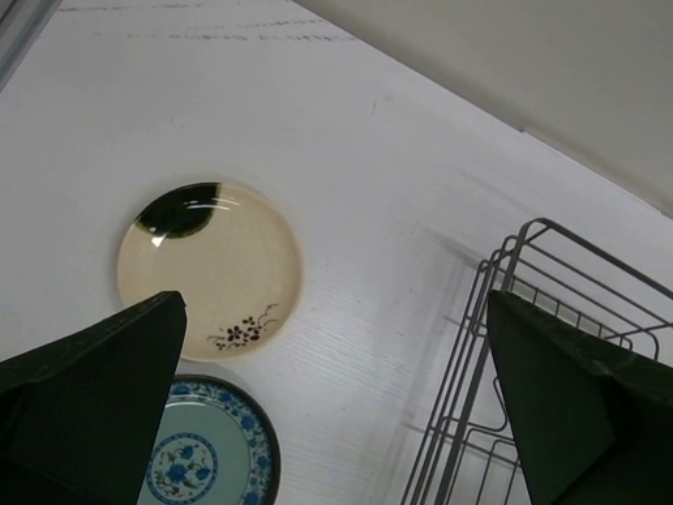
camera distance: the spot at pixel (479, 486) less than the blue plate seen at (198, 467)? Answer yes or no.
no
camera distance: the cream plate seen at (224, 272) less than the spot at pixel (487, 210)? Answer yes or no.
yes
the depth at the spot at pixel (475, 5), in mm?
455 mm
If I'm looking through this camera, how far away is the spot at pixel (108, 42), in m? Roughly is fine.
0.45 m
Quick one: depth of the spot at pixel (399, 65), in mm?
544 mm
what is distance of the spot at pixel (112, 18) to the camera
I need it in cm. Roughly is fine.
45 cm
